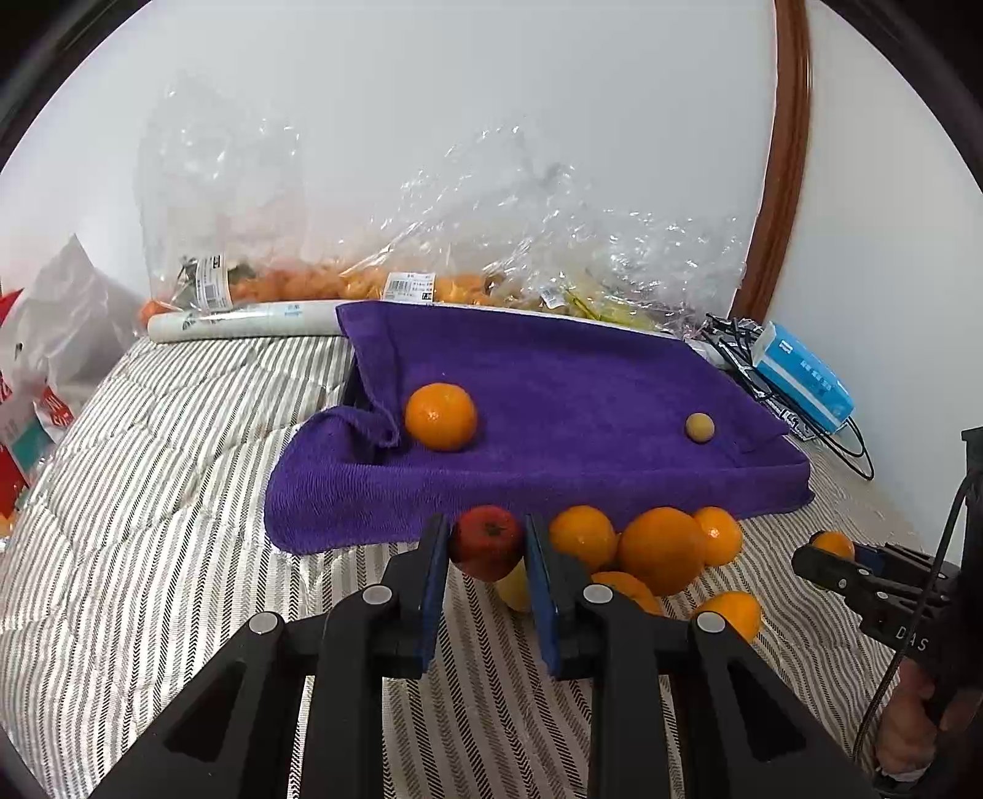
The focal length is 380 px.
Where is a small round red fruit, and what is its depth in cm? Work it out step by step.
Pixel: (487, 541)
Endpoints: (477, 580), (498, 506)
Size in pixels = √((498 - 477)² + (580 - 506)²) = 77 px
Physical size ≈ 2.4 cm
Depth = focal length × physical size / size in pixels = 380 × 2.4 / 77 = 11.8 cm
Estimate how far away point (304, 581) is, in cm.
14.3
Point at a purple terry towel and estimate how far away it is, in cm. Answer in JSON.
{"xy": [553, 394], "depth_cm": 29.3}
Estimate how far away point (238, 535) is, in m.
0.15
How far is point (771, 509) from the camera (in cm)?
22.0
